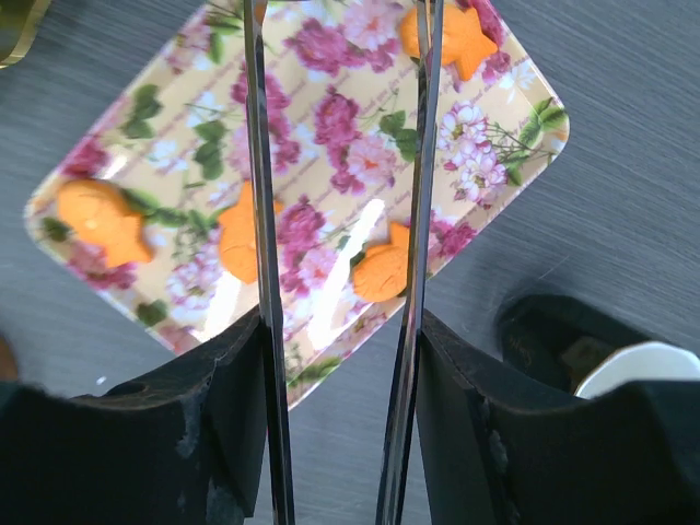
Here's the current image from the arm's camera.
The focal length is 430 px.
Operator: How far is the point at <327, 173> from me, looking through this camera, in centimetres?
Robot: 27.7
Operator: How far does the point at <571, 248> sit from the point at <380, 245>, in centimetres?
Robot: 14.9
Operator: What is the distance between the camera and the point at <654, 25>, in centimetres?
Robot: 28.5
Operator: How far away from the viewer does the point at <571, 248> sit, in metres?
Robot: 0.319
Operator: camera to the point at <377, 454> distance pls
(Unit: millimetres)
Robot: 343
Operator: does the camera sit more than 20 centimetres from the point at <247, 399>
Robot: no
